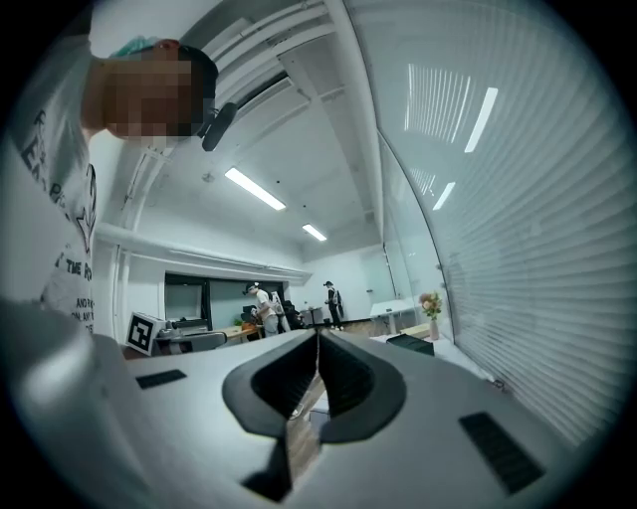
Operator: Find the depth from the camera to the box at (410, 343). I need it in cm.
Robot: 67.0 cm
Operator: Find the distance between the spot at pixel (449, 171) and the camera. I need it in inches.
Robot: 16.7 in
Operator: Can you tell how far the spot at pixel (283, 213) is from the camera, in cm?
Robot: 396.5 cm
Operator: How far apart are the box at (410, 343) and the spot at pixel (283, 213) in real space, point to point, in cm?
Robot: 398.2 cm
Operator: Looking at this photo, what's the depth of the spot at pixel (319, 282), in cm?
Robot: 563.7 cm
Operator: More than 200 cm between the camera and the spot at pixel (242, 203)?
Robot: yes
